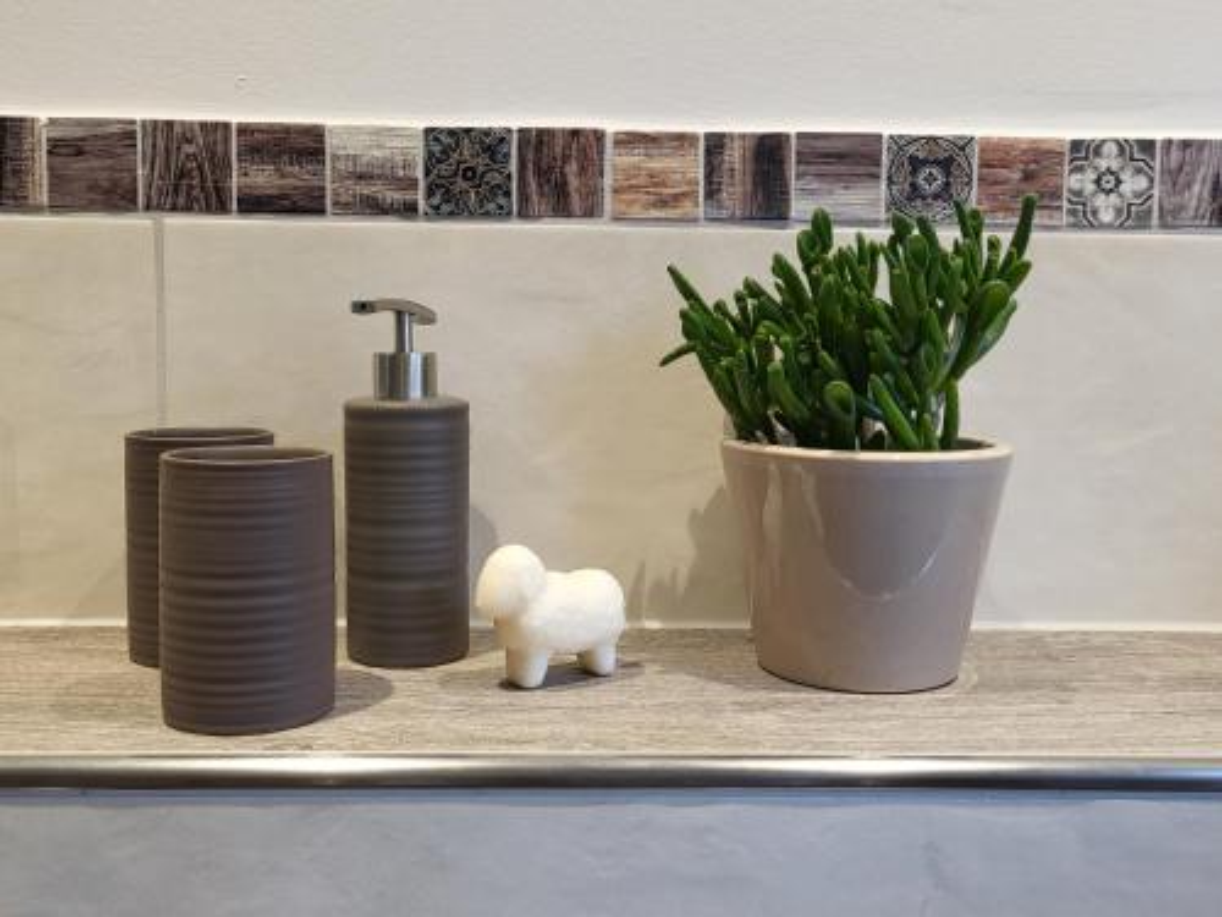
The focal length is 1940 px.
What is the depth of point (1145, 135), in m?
1.073
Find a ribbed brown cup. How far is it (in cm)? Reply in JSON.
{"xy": [248, 588], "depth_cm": 87.1}
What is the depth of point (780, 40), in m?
1.063
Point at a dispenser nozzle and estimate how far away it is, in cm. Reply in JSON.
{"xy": [404, 355], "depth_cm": 98.0}
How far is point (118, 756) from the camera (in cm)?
84.0
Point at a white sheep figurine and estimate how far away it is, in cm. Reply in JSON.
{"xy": [548, 615], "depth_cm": 94.0}
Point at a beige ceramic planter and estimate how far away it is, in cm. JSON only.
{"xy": [863, 558], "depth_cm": 92.2}
